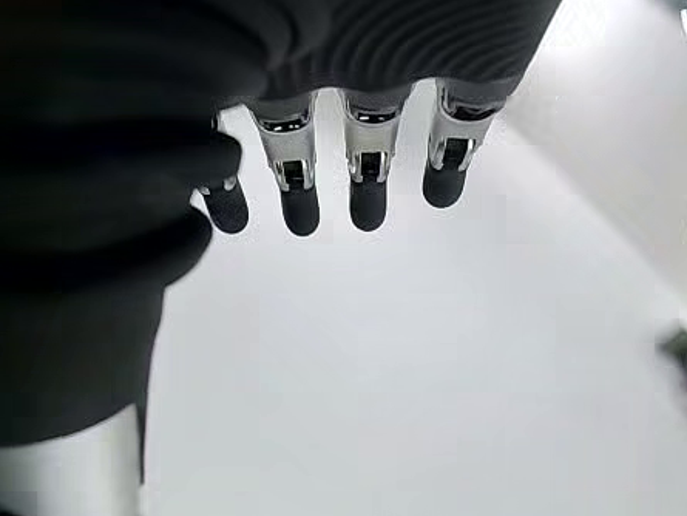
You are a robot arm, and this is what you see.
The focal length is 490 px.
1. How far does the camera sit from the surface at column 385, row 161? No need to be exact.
16 cm
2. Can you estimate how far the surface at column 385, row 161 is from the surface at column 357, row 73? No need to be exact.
9 cm
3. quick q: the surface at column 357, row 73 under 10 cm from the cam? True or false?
true
